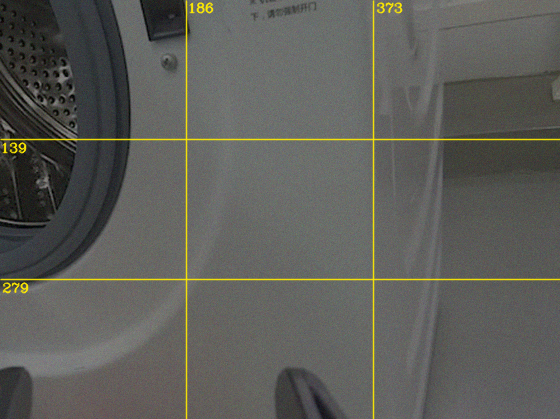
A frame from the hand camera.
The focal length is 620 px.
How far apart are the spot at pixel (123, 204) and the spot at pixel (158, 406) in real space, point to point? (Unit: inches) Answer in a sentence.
The distance of the spot at pixel (123, 204) from the spot at pixel (158, 406) is about 6.4 inches.

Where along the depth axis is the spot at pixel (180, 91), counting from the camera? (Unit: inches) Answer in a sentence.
Seen from the camera, the spot at pixel (180, 91) lies at a depth of 13.4 inches.

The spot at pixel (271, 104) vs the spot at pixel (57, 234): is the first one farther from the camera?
no

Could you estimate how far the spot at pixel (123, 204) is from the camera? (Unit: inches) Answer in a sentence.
The spot at pixel (123, 204) is at a depth of 15.4 inches.

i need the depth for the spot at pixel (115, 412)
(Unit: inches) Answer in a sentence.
In this image, the depth of the spot at pixel (115, 412) is roughly 18.2 inches.

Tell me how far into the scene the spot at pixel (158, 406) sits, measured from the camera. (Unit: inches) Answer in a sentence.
The camera sees the spot at pixel (158, 406) at a depth of 17.5 inches.

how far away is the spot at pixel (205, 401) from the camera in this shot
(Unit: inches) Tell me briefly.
The depth of the spot at pixel (205, 401) is 17.0 inches.

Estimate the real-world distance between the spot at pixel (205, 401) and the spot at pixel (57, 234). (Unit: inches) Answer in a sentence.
Measured point to point, the spot at pixel (205, 401) and the spot at pixel (57, 234) are 6.3 inches apart.

